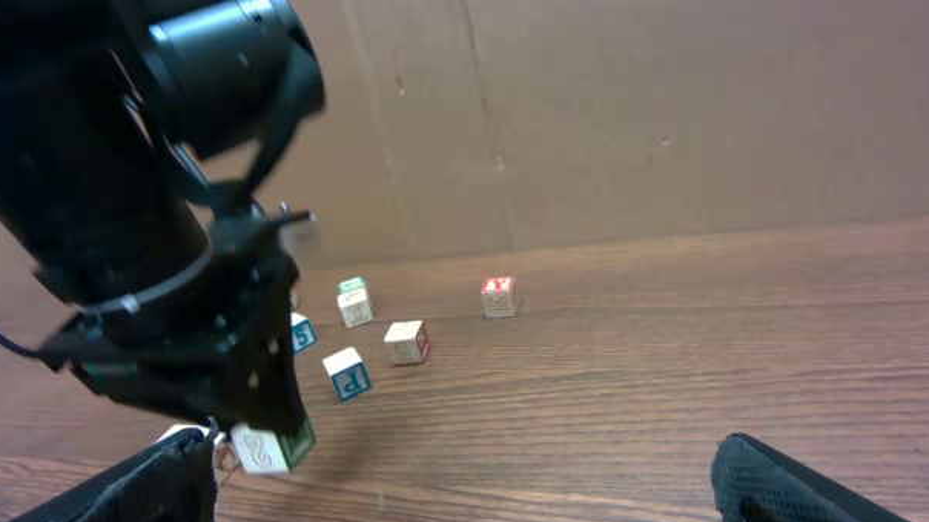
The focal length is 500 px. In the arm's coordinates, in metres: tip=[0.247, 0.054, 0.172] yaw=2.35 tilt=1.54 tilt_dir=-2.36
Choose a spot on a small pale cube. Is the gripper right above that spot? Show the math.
Small pale cube: at (271, 452)
Spot straight below the gripper: below the image
Gap right in the image: about -0.142 m
Gap up in the image: about 0.136 m
Image right, in the arm's axes = (cos(yaw), sin(yaw)) = (cos(2.35), sin(2.35)) = (-0.703, 0.711)
Image up, in the arm's axes = (-sin(yaw), cos(yaw)) = (-0.711, -0.703)
Move = gap right * image right + gap up * image up = -0.142 * (-0.703, 0.711) + 0.136 * (-0.711, -0.703) = (0.003, -0.197) m
Goal = tip + move = (0.247, 0.054) + (0.003, -0.197) = (0.250, -0.143) m
Length of the move = sqrt(0.003^2 + (-0.197)^2) = 0.197 m
Lined up (within 0.02 m)? 0.197 >= 0.02, so no
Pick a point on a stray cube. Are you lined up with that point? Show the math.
Stray cube: at (499, 292)
Spot straight below the gripper: below the image
Gap right in the image: about -0.012 m
Gap up in the image: about 0.363 m
Image right, in the arm's axes = (cos(yaw), sin(yaw)) = (cos(2.35), sin(2.35)) = (-0.703, 0.711)
Image up, in the arm's axes = (-sin(yaw), cos(yaw)) = (-0.711, -0.703)
Move = gap right * image right + gap up * image up = -0.012 * (-0.703, 0.711) + 0.363 * (-0.711, -0.703) = (-0.250, -0.264) m
Goal = tip + move = (0.247, 0.054) + (-0.250, -0.264) = (-0.003, -0.210) m
Length of the move = sqrt((-0.250)^2 + (-0.264)^2) = 0.364 m
Lined up (within 0.02 m)? 0.364 >= 0.02, so no
